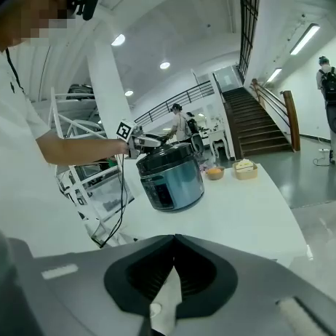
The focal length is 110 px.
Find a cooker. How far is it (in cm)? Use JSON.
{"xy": [170, 183], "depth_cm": 36.4}
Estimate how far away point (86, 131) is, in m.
0.933
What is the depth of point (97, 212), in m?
0.886
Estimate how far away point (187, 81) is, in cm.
497.4
